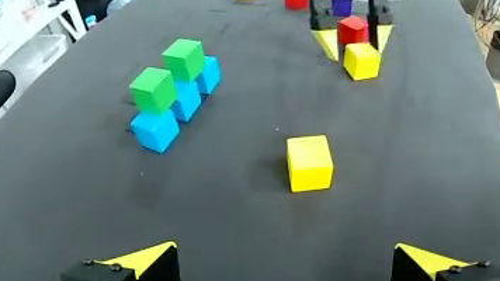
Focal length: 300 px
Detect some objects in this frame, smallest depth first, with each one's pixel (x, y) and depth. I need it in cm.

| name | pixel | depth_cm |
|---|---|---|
| yellow cube | [311, 166] | 20.8 |
| green cube | [152, 90] | 22.6 |
| blue cube | [155, 132] | 23.9 |
| green cube | [184, 59] | 25.6 |
| blue cube | [188, 100] | 27.5 |
| yellow cube | [361, 61] | 29.9 |
| blue cube | [209, 77] | 30.0 |
| red cube | [351, 30] | 34.3 |

